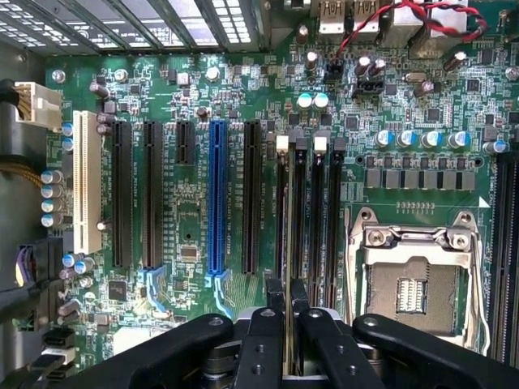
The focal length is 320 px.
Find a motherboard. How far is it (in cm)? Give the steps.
Position in the image: (246, 169)
Edge pixels: (46, 194), (496, 177)
Apparent span = sqrt((496 - 46)**2 + (194 - 177)**2) = 450 px
Actual span ~ 26.8 cm
Distance from the camera = focal length * actual span / apparent span = 320 * 26.8 / 450 = 19.1 cm
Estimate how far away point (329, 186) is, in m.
0.186
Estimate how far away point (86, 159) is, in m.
0.187
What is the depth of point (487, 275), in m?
0.182
